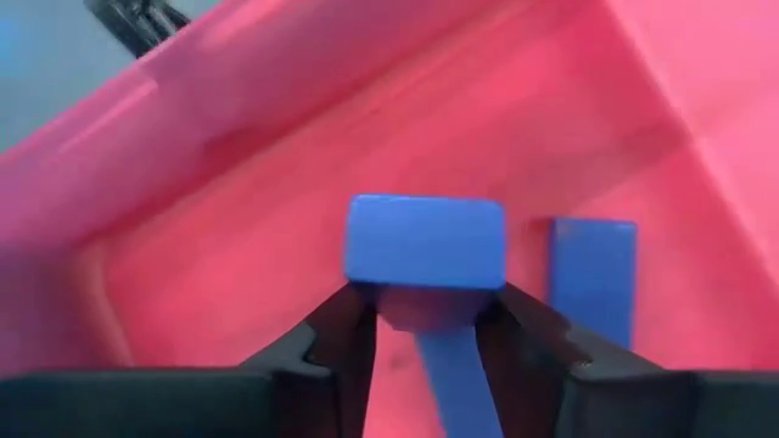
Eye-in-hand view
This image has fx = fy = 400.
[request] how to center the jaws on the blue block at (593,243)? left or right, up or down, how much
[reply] In the plane normal to the approach direction, the tool must move to align with the blue block at (593,243) by 5cm right and 1cm up.
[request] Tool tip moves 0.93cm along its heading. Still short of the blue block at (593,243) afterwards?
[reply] yes
